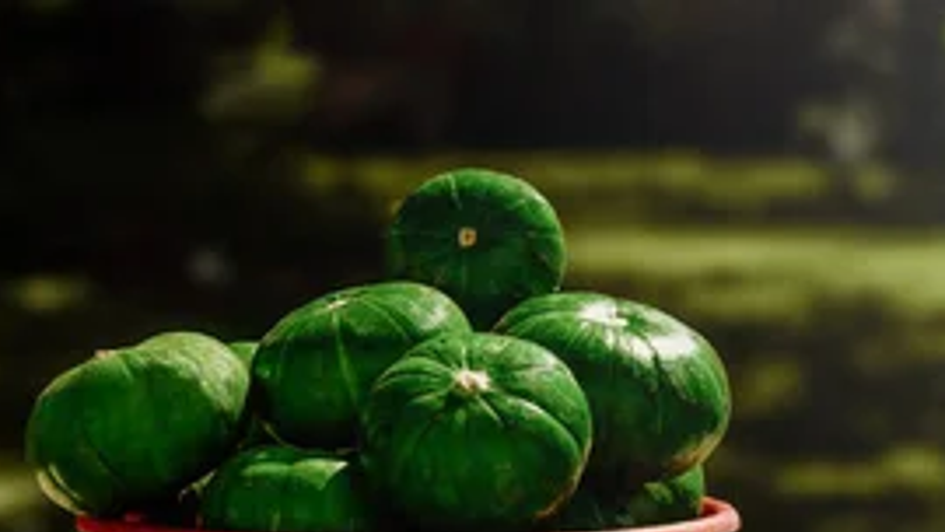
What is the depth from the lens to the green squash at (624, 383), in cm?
335.2
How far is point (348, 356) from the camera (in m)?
3.31
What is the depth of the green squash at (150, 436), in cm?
323.2
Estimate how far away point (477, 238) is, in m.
3.65
